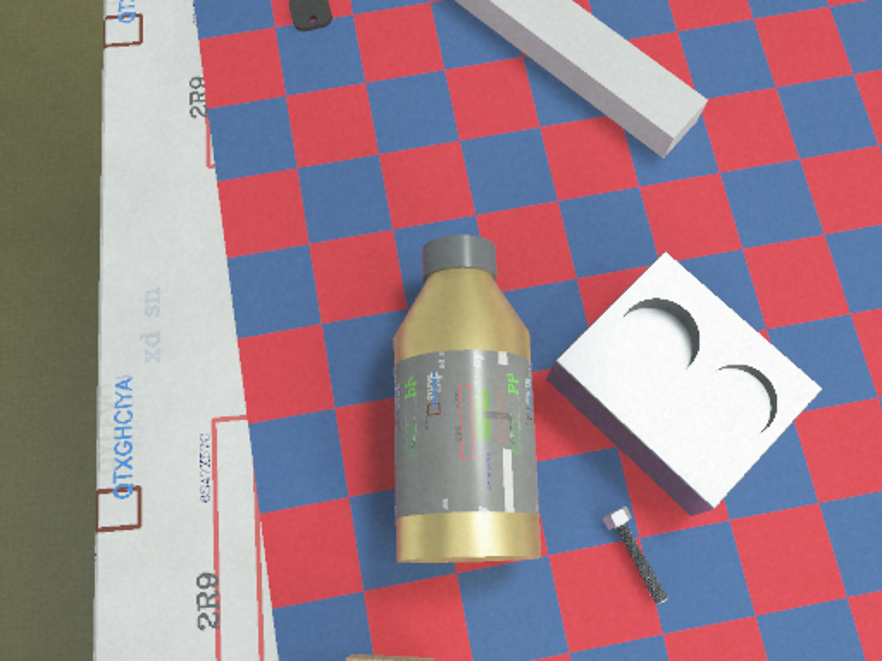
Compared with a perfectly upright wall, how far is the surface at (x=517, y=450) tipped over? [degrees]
45°

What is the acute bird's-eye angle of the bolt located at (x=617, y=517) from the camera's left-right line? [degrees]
64°

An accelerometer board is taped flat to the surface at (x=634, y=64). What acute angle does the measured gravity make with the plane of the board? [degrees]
90°

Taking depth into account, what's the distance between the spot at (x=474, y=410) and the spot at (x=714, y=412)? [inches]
4 inches

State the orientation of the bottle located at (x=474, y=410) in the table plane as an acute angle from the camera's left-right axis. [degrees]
89°

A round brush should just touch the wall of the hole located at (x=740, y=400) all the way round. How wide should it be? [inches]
1 inch

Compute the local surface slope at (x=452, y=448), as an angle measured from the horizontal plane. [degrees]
12°

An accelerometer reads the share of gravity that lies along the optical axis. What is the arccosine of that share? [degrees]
16°

